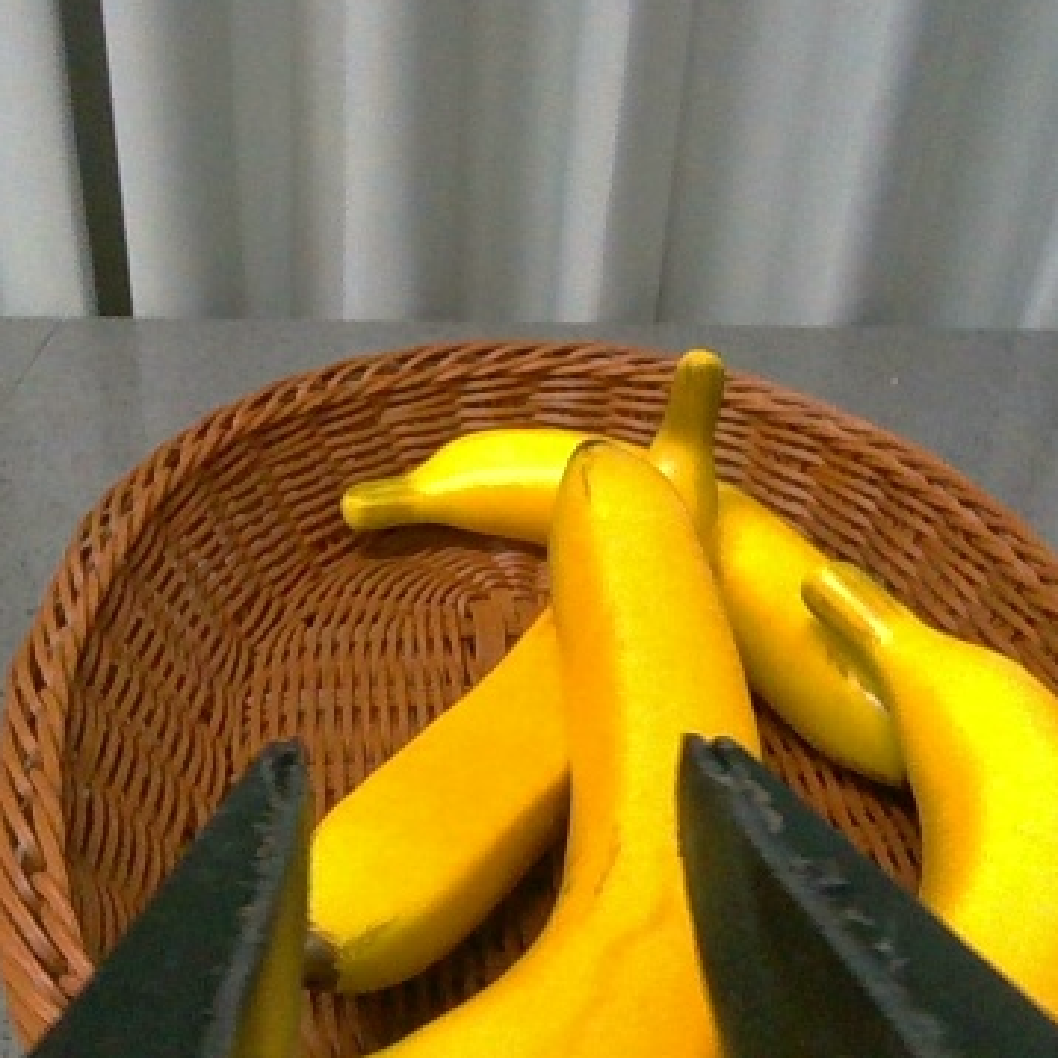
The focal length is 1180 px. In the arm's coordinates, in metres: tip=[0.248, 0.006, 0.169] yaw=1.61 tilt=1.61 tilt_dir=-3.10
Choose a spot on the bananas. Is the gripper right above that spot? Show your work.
Bananas: at (636, 784)
Spot straight below the gripper: below the picture
Offset right in the picture ≈ 0.045 m
Offset up in the picture ≈ 0.100 m
Picture right, in the arm's axes = (cos(yaw), sin(yaw)) = (cos(1.61), sin(1.61)) = (-0.039, 0.999)
Picture up, in the arm's axes = (-sin(yaw), cos(yaw)) = (-0.999, -0.039)
Move = offset right · picture right + offset up · picture up = 0.045 · (-0.039, 0.999) + 0.100 · (-0.999, -0.039) = (-0.102, 0.041) m
Target = tip + move = (0.248, 0.006) + (-0.102, 0.041) = (0.146, 0.047) m
Length of the move = √((-0.102)² + 0.041²) = 0.110 m
Lined up (within 0.02 m)? 0.110 ≥ 0.02, so no
